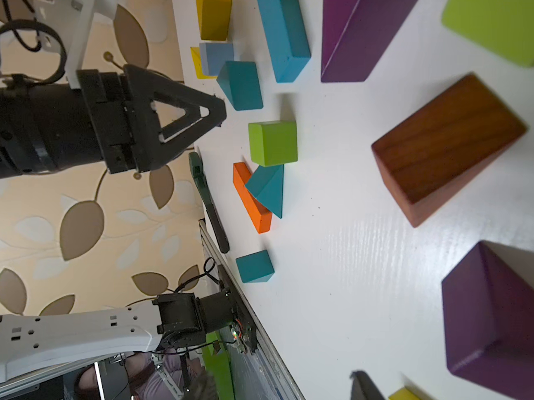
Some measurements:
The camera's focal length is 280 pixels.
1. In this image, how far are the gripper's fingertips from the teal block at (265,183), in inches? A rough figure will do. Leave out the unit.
7
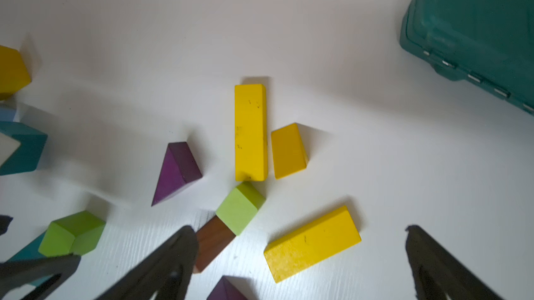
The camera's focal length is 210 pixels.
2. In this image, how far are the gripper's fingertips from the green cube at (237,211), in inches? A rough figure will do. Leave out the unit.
5
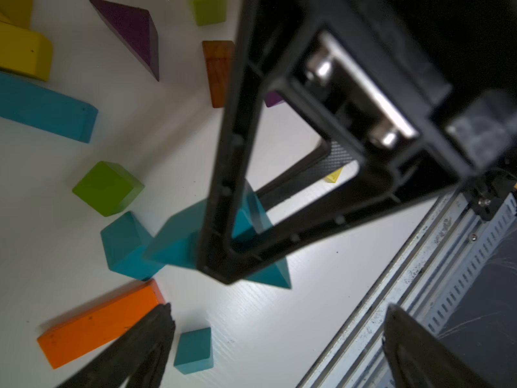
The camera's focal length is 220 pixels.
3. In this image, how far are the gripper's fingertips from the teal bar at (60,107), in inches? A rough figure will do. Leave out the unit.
8
